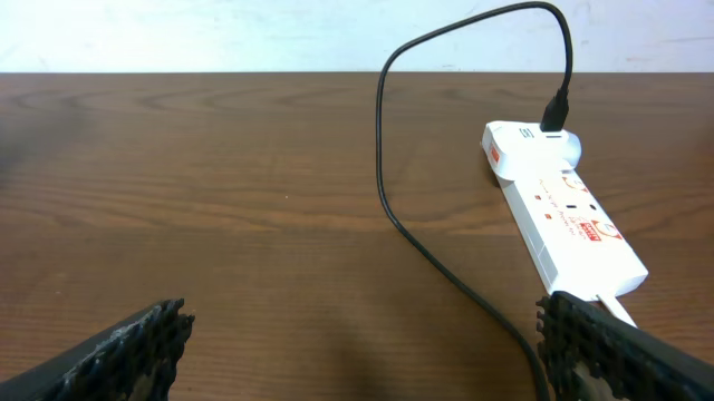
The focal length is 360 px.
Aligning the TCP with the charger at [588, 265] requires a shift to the right.
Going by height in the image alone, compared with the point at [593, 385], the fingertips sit higher.
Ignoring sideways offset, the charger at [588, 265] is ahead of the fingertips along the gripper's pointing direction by 124mm.
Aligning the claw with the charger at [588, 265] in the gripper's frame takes 152mm to the right and 66mm down.
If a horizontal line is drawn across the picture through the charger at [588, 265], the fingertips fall below it.
